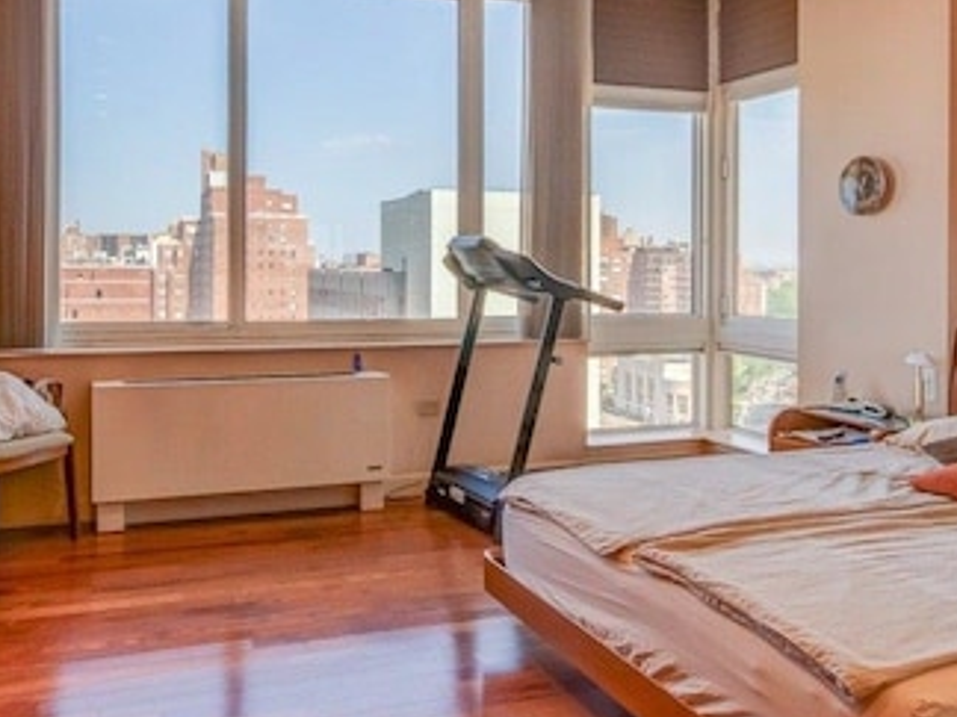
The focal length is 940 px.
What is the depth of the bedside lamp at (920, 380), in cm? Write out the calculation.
Endpoints: (917, 350), (928, 418)
Physical span ~ 30.0 cm
Span in the image = sqrt((928 - 917)**2 + (418 - 350)**2) = 69 px
Distance = focal length * physical span / span in the image = 940 * 30.0 / 69 = 408.7 cm
